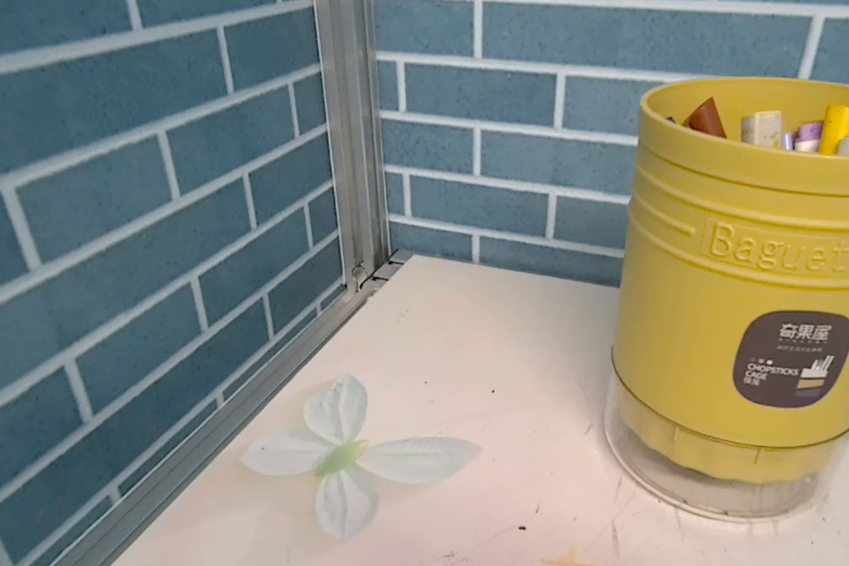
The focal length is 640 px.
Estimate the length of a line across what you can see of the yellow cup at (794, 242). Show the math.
True span: about 18.1 cm
Opposite edges: (763, 515), (813, 82)
Span in pixels = sqrt((813 - 763)^2 + (515 - 82)^2) = 436 px
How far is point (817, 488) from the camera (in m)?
0.286
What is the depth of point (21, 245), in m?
0.286
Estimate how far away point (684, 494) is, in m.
0.288
